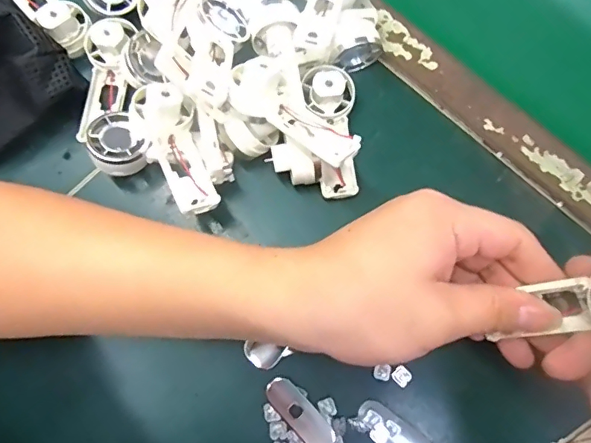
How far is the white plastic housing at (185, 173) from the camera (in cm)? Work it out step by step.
Edges: (168, 135), (206, 213)
Actual span ≈ 5.5 cm
Span in the image = √((206 - 168)² + (213 - 135)²) = 87 px
Focal length ≈ 480 px
Depth = focal length · actual span / span in the image = 480 · 5.5 / 87 = 30.3 cm
